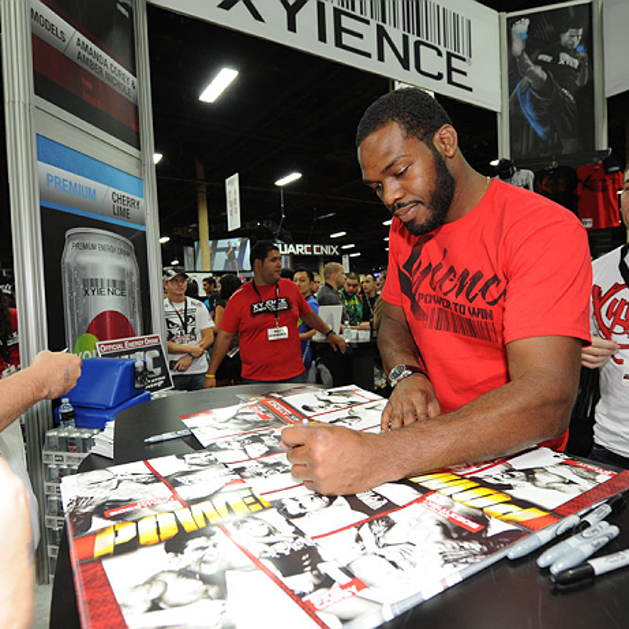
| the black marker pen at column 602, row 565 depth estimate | 69.8cm. |
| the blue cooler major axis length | 28.8cm. |
